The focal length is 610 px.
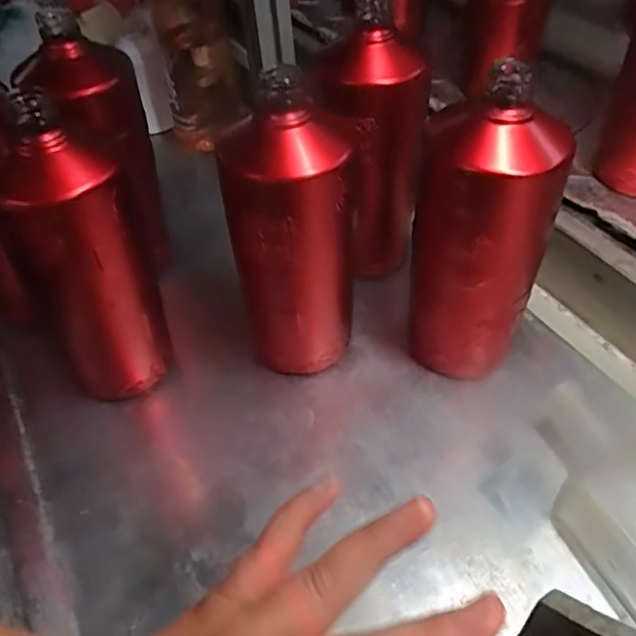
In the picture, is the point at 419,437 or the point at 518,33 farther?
the point at 518,33

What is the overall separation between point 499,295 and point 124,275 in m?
0.230

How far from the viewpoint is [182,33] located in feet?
2.141

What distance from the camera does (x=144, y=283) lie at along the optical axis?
1.252 ft

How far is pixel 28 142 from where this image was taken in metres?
0.312

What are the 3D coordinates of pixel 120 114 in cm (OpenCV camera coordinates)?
(-13.2, -13.6, 40.2)

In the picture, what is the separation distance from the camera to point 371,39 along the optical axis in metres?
0.415

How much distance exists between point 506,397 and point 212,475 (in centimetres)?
20.7

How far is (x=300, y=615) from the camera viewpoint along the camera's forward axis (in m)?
0.215

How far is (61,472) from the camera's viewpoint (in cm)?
40.8

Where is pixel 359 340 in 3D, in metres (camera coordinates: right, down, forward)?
(0.033, 0.018, 0.493)

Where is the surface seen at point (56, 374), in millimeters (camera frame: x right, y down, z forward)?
(-196, 42, 459)

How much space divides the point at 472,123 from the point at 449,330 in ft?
0.468

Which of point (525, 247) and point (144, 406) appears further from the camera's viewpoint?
point (144, 406)

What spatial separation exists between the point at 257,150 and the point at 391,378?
8.10 inches

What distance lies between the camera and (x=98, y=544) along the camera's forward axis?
37.4cm

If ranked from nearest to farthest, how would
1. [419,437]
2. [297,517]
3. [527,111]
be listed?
[297,517] < [527,111] < [419,437]

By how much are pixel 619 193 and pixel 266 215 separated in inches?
14.39

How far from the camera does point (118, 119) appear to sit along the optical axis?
1.311 ft

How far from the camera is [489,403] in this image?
0.428 meters

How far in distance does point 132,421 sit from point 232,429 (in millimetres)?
71

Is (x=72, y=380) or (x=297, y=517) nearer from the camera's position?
(x=297, y=517)

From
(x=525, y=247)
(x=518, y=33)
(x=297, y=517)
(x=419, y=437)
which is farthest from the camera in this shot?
(x=518, y=33)
